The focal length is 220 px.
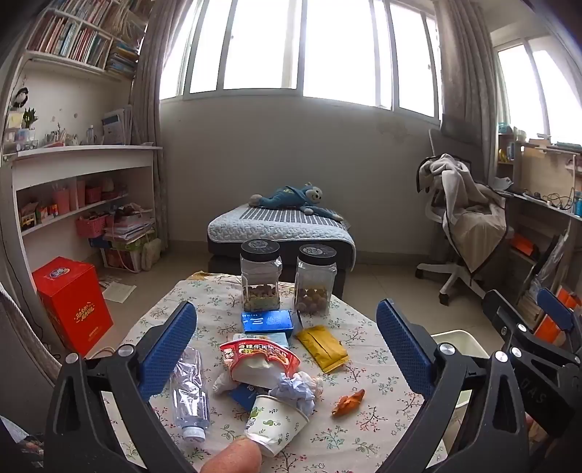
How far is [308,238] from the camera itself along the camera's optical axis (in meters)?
0.804

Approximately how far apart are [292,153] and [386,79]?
0.899 m

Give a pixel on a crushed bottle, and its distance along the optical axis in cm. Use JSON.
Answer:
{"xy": [189, 393], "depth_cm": 29.4}

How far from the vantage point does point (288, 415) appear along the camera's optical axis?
24.2cm

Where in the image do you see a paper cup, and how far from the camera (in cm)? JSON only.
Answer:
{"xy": [274, 424], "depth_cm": 22.4}

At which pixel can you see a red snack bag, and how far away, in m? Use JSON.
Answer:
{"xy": [259, 358], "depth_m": 0.311}

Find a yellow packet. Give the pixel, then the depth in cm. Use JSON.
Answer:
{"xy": [322, 348], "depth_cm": 41.7}

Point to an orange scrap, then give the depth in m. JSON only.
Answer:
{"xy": [348, 402], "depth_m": 0.283}

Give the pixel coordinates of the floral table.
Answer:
(364, 432)

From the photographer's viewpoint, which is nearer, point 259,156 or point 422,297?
point 422,297

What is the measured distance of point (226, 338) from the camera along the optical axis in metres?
0.445

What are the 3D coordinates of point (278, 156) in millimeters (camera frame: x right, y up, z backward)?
(-46, 512, -1299)

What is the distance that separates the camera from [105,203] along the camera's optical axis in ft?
3.524

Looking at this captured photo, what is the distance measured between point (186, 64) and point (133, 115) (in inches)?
20.50

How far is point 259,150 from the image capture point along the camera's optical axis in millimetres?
1287

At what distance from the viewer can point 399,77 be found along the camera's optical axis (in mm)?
1109

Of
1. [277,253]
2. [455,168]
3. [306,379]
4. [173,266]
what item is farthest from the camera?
[173,266]

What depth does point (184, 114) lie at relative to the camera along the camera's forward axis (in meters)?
1.198

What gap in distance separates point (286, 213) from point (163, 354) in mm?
968

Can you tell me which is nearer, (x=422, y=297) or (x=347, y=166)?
(x=422, y=297)

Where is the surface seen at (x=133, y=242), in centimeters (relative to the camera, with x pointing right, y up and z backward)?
(-88.1, -0.9, -107.6)

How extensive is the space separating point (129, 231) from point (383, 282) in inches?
59.68

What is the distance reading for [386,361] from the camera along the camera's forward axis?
0.390m
